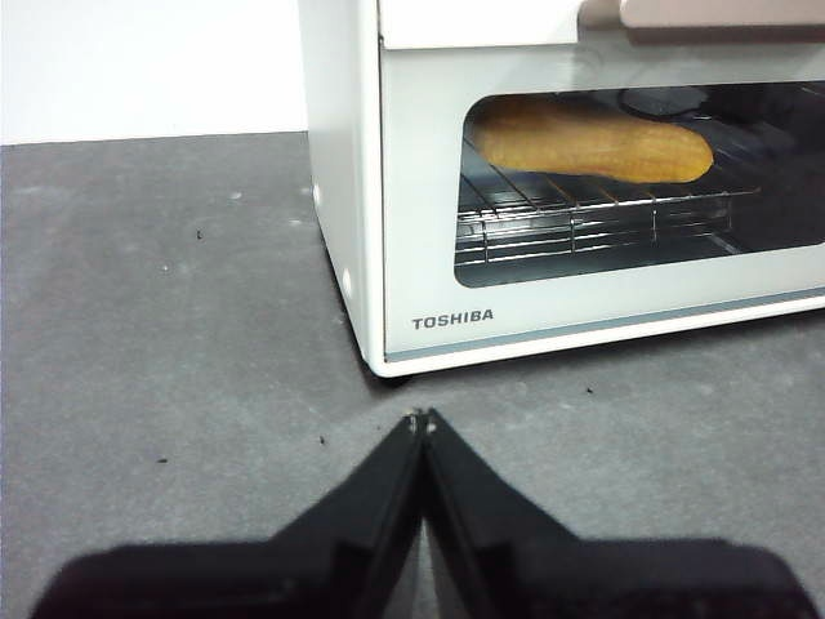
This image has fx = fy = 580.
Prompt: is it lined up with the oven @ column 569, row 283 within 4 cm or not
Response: No.

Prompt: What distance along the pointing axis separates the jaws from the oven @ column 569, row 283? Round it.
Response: About 7 in.

